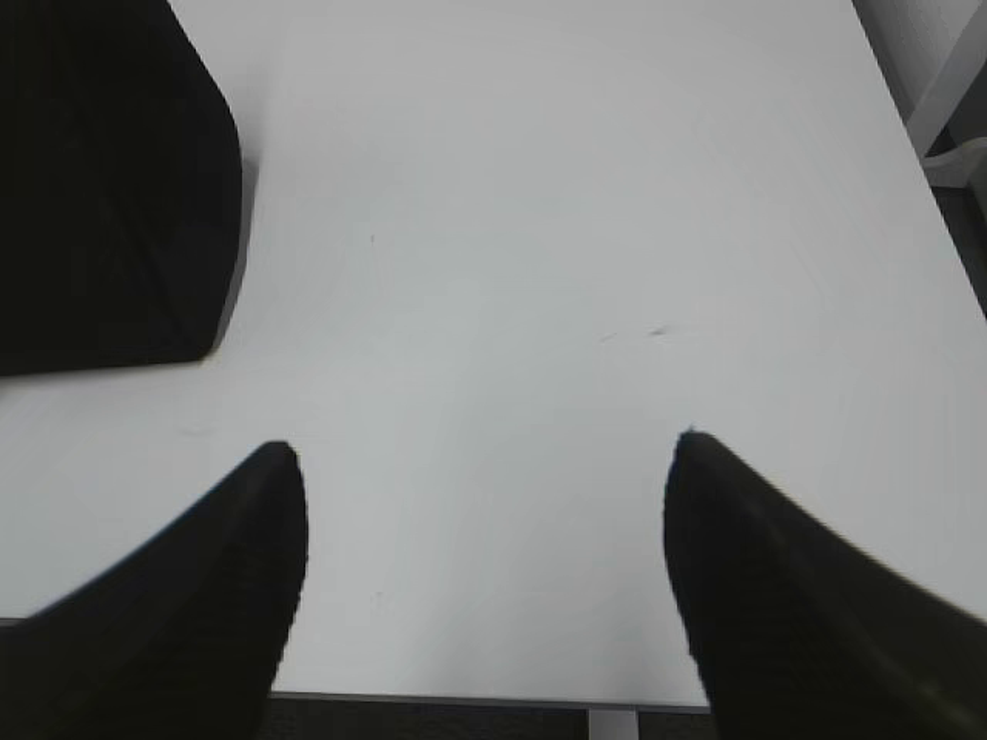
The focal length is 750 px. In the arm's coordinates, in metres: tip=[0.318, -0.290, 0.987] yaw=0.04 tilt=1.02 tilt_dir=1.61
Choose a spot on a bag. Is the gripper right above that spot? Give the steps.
Bag: at (110, 185)
Going straight down, the gripper lands at: (485, 720)
Offset right in the image ≈ -0.157 m
Offset up in the image ≈ 0.194 m
Image right, in the arm's axes = (cos(yaw), sin(yaw)) = (cos(0.04), sin(0.04)) = (0.999, 0.040)
Image up, in the arm's axes = (-sin(yaw), cos(yaw)) = (-0.040, 0.999)
Move = offset right × image right + offset up × image up = -0.157 × (0.999, 0.040) + 0.194 × (-0.040, 0.999) = (-0.165, 0.188) m
New position = tip + move = (0.318, -0.290) + (-0.165, 0.188) = (0.153, -0.102) m
Distance to move = √((-0.165)² + 0.188²) = 0.250 m
Lined up (within 0.02 m)? 0.250 ≥ 0.02, so no
